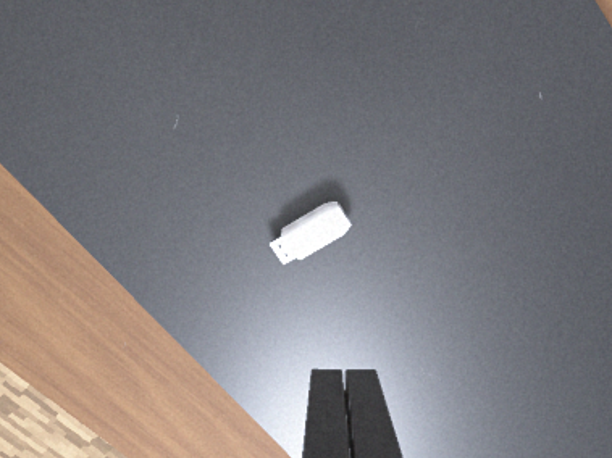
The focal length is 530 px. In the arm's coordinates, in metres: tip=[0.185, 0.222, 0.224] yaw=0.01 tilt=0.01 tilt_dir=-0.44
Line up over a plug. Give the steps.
Plug: at (310, 233)
Going straight down, the gripper lands at: (321, 185)
Gap right in the picture ≈ -0.005 m
Gap up in the picture ≈ -0.022 m
Picture right, in the arm's axes = (cos(yaw), sin(yaw)) = (cos(0.01), sin(0.01)) = (1.000, 0.010)
Picture up, in the arm's axes = (-sin(yaw), cos(yaw)) = (-0.010, 1.000)
Move = gap right × picture right + gap up × picture up = -0.005 × (1.000, 0.010) + (-0.022) × (-0.010, 1.000) = (-0.005, -0.022) m
Target = tip + move = (0.185, 0.222) + (-0.005, -0.022) = (0.180, 0.200) m
Length of the move = √((-0.005)² + (-0.022)²) = 0.023 m
Lined up before the move (within 0.02 m)? 0.023 ≥ 0.02, so no
